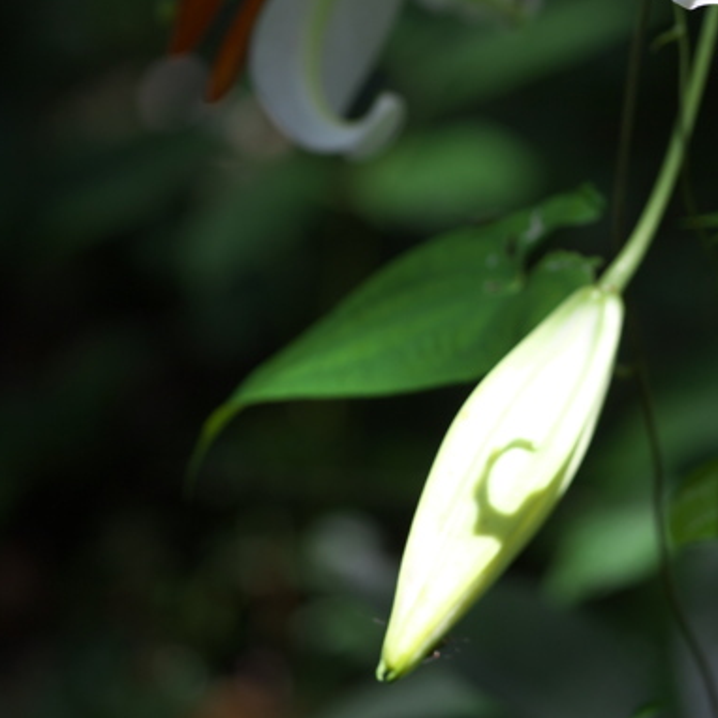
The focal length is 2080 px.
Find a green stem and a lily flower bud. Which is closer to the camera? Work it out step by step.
Green stem: pixel (696, 62), depth ≈ 55.3 cm
Lily flower bud: pixel (500, 470), depth ≈ 49.7 cm
Depths: 49.7 < 55.3
Closer: lily flower bud
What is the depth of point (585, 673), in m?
0.756
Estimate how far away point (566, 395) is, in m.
0.507
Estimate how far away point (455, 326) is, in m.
0.557
